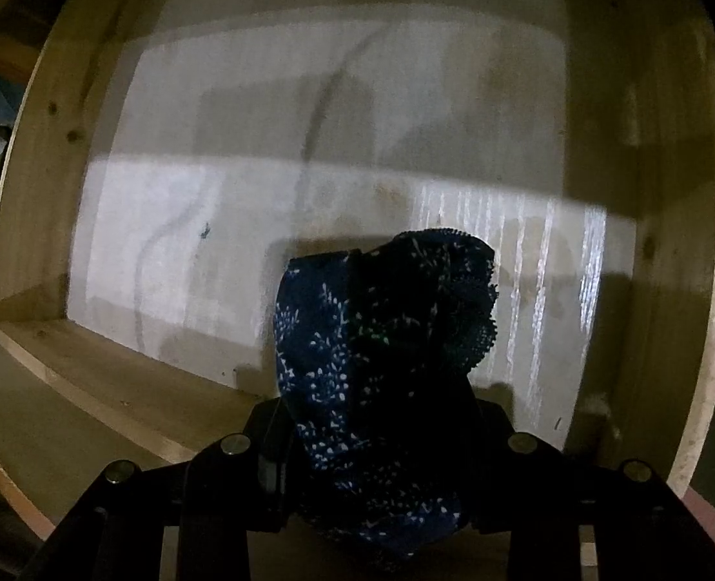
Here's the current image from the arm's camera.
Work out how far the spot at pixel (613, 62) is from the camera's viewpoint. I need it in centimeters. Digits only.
13.5
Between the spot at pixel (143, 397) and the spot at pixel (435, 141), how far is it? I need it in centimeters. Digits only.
18.1
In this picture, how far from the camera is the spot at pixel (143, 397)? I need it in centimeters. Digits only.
16.9
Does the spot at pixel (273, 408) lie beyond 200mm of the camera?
No
